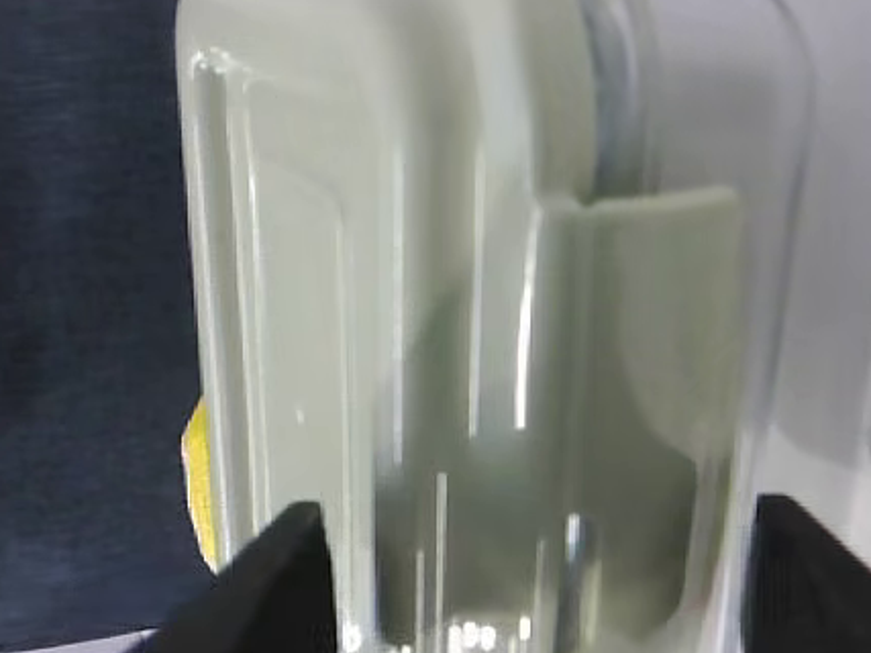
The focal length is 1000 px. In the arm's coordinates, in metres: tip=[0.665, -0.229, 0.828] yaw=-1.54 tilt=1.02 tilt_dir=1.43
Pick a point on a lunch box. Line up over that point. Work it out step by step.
Lunch box: at (478, 417)
Spot straight below the gripper: (531, 566)
Error right in the picture: about 0.009 m, after correcting for the viewing angle (in raw pixels, the point is left of the landing spot)
Error up in the picture: about 0.024 m
Picture right, in the arm's axes = (cos(yaw), sin(yaw)) = (cos(-1.54), sin(-1.54)) = (0.031, -1.000)
Picture up, in the arm's axes = (-sin(yaw), cos(yaw)) = (1.000, 0.031)
Move = error right * picture right + error up * picture up = 0.009 * (0.031, -1.000) + 0.024 * (1.000, 0.031) = (0.024, -0.008) m
New position = tip + move = (0.665, -0.229) + (0.024, -0.008) = (0.689, -0.237) m
Length of the move = sqrt(0.024^2 + (-0.008)^2) = 0.025 m
Lined up before moving (within 0.02 m)? 0.025 >= 0.02, so no
